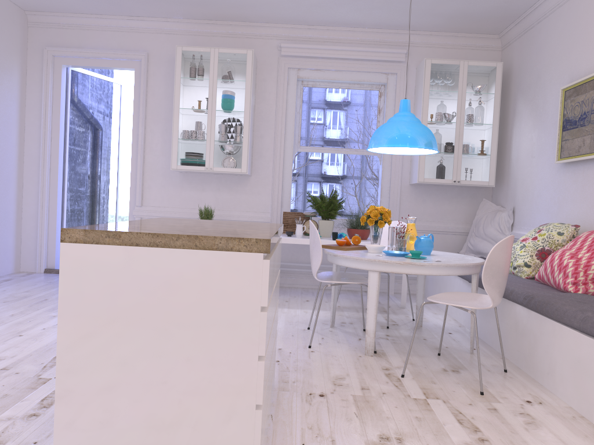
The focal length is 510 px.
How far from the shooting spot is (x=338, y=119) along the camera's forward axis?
19.6ft

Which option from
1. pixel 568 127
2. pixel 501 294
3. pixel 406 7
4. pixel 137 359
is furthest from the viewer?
pixel 406 7

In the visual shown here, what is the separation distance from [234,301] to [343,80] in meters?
4.68

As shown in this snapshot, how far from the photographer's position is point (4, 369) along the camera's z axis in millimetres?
2705

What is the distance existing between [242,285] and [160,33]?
4.98 m

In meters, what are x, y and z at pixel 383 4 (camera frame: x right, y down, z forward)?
(0.85, -2.13, 5.02)

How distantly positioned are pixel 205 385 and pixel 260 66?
15.6ft

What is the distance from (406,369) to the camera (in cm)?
307

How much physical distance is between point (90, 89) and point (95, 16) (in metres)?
0.97

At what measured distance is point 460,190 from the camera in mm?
5835

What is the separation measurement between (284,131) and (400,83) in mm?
1410

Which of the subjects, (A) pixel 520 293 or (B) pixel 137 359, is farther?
(A) pixel 520 293

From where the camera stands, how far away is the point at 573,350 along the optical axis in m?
2.61

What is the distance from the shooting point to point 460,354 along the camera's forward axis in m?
3.44

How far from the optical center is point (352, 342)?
3603 mm

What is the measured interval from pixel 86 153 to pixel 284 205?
2.60m

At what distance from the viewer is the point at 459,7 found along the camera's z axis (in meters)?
4.99

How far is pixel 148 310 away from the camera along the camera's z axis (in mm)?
1605

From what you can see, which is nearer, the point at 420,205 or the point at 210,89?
the point at 210,89

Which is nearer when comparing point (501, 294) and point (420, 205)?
point (501, 294)

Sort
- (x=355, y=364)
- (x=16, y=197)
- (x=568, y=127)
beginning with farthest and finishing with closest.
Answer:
(x=16, y=197)
(x=568, y=127)
(x=355, y=364)

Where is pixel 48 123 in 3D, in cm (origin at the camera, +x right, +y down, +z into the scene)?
(-281, -112, 582)

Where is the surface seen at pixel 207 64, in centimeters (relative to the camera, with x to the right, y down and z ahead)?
(-94, -166, 541)
